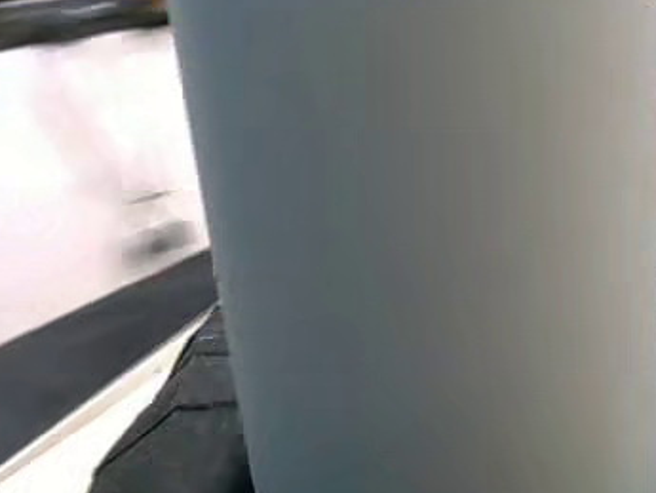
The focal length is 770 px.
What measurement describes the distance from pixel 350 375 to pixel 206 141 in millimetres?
21

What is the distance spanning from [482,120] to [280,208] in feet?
0.053

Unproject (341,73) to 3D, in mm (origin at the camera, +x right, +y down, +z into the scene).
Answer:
(1, -12, 54)

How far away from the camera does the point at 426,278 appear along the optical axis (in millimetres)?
55

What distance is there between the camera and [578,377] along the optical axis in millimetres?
56

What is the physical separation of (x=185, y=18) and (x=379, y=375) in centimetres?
3.1

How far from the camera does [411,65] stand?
53mm

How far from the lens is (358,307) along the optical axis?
0.056m

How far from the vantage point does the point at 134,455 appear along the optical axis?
0.217ft

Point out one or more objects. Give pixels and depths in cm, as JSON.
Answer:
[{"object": "leg", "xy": [423, 200], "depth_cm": 5.5}]

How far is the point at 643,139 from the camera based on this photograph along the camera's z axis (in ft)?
0.196

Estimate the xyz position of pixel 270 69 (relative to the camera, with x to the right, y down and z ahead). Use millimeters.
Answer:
(-4, -13, 56)

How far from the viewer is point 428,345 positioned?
0.055 meters

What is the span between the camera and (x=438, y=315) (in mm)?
55

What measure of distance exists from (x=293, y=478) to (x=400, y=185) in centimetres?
2.4
